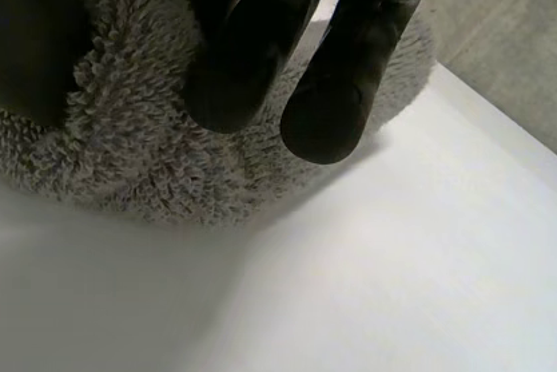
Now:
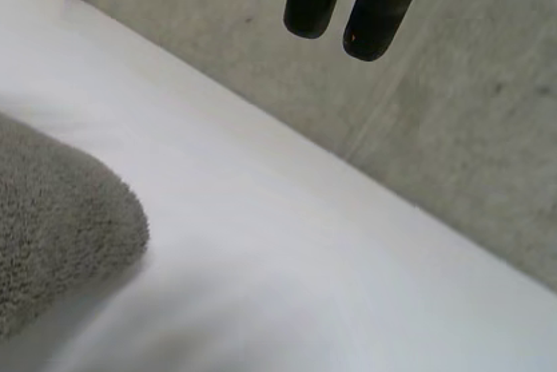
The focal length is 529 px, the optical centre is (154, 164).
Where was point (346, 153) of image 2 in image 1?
[447, 55]
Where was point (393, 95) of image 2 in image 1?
out of view
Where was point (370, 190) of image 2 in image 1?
[471, 96]
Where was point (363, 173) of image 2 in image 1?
[463, 80]
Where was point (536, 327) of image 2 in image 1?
out of view
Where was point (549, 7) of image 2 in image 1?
out of view
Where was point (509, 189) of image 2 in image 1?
out of view
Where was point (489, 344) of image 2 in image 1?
out of view
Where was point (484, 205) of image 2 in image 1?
out of view
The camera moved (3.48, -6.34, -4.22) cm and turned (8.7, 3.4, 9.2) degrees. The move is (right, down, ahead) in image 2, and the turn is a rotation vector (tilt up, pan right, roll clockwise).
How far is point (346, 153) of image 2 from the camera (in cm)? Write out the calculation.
Match in image 1: (447, 55)
Lens distortion: small
With the camera's turn undone = (447, 55) rotated by (-8.7, -3.4, -9.2) degrees = (387, 98)
Shift in y = 98 - 153 = -55 px
Pixels from centre = 98 - 164 = -66 px
Depth = (focal length * move down - pixels from centre * move ahead) / shift = (529 * (-6.34) - (-66) * (-4.22)) / (-55) = (-3353.86 - 278.52) / (-55) = -3632.38 / (-55) = 66.0 cm
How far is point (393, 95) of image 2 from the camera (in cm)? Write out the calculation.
Match in image 1: out of view, so can't triangulate
Estimated depth: about 61.0 cm
